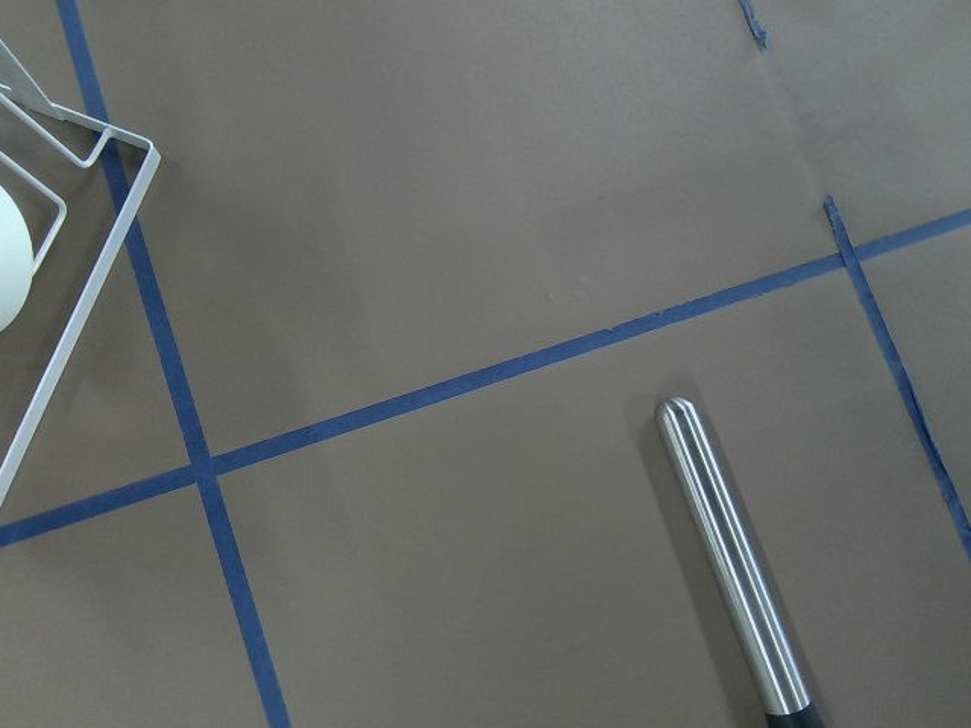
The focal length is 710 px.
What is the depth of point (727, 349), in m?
0.421
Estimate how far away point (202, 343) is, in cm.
37.6
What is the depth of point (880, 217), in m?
0.452
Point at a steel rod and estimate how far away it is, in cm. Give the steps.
Pixel: (730, 561)
Opposite edges: (715, 574), (759, 558)
Apparent size = sqrt((759 - 715)^2 + (574 - 558)^2) = 47 px
Physical size: about 2.6 cm
Depth = focal length * physical size / apparent size = 710 * 2.6 / 47 = 39.3 cm
